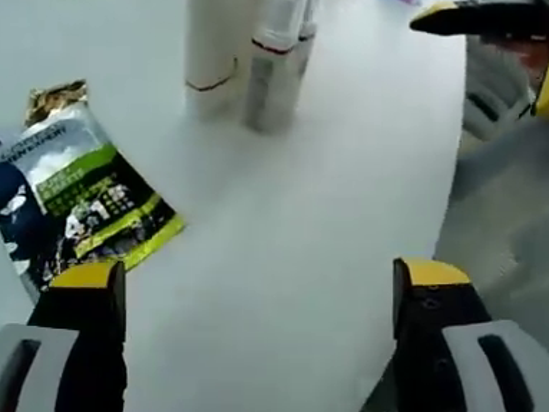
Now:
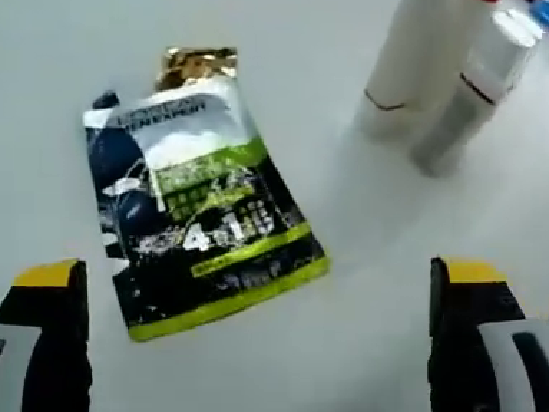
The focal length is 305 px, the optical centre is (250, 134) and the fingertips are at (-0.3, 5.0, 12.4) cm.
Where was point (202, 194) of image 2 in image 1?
[73, 193]
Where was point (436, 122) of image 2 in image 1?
[248, 86]
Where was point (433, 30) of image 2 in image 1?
[220, 13]
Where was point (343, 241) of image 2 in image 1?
[193, 203]
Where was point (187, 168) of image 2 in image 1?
[58, 178]
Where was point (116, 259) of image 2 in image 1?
[19, 261]
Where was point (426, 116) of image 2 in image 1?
[242, 85]
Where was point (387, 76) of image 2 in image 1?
[195, 62]
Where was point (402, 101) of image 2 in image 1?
[218, 79]
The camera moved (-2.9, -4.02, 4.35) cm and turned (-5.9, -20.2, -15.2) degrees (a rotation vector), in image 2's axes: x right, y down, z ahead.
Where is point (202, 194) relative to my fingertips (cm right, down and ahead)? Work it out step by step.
In image 1: (73, 193)
Lens distortion: significant, but it mostly cancels in the depth
With the camera's turn undone = (73, 193) rotated by (5.9, 20.2, 15.2) degrees = (193, 127)
Disparity in y = 127 - 194 = -67 px
Pixels from centre = 127 - 134 = -7 px
Depth = (focal length * move down - pixels from centre * move ahead) / disparity = (305 * (-4.02) - (-7) * 4.35) / (-67) = (-1226.1 - (-30.45)) / (-67) = -1195.65 / (-67) = 17.8 cm
Right of the camera = (x - centre x) * depth / focal length = (202 - 250) * 17.8 / 305 = -2.8 cm
Down from the camera = (y - centre y) * depth / focal length = (194 - 134) * 17.8 / 305 = 3.5 cm
Offset = (right, down, depth) - fingertips = (-2.8, 3.5, 17.8) - (-0.3, 5.0, 12.4) = (-2.5, -1.5, 5.4) cm
If I closed now, would that point be between the fingertips? no
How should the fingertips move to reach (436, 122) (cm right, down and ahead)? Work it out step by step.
In image 1: (248, 86)
Lens distortion: too large to triangulate
Depth by eye ~ 16.6 cm
Right of the camera ~ 11.7 cm
Down from the camera ~ -0.7 cm
Offset = (right, down, depth) - fingertips = (11.7, -0.7, 16.6) - (-0.3, 5.0, 12.4) = (12.0, -5.7, 4.2) cm
If I closed now, would that point be between the fingertips? no
